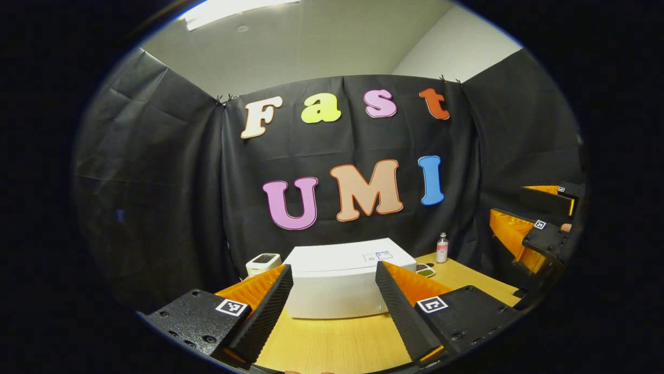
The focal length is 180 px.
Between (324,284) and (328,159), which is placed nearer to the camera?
(324,284)

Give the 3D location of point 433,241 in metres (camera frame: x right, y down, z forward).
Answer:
(0.565, 0.344, 0.801)

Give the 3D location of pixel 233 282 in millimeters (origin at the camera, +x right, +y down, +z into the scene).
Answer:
(-595, 656, 778)

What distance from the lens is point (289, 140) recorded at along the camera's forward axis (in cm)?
87.7

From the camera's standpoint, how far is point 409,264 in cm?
38.1

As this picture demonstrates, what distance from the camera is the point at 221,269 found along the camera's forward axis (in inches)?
28.70

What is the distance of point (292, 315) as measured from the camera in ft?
1.279

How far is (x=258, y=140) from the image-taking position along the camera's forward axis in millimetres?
885

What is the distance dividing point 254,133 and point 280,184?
0.384 meters

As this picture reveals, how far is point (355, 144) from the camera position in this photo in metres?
0.861

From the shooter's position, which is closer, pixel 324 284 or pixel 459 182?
pixel 324 284

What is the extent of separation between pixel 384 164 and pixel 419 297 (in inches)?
32.03

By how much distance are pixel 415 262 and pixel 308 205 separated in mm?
587

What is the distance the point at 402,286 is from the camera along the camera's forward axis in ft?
0.309

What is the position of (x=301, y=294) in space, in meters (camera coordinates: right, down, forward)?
(-0.082, 0.332, 0.385)

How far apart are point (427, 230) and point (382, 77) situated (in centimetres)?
109.4

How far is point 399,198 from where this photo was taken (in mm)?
831

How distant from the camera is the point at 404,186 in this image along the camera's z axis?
83.5 centimetres

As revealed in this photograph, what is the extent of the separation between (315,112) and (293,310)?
1017mm

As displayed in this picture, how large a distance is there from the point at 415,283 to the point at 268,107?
109.8 centimetres

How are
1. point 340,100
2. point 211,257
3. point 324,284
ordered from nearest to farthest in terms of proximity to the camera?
point 324,284
point 211,257
point 340,100

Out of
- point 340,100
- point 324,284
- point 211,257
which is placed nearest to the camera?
point 324,284

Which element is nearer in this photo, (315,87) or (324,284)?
(324,284)
